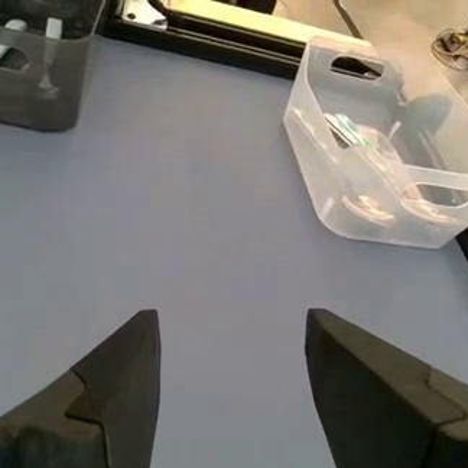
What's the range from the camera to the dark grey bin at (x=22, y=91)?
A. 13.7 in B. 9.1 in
A
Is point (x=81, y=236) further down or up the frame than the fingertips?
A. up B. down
A
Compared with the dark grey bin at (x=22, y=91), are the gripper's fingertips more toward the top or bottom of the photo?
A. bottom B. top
A
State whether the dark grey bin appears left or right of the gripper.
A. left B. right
A
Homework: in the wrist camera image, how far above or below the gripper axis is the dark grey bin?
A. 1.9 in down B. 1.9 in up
B
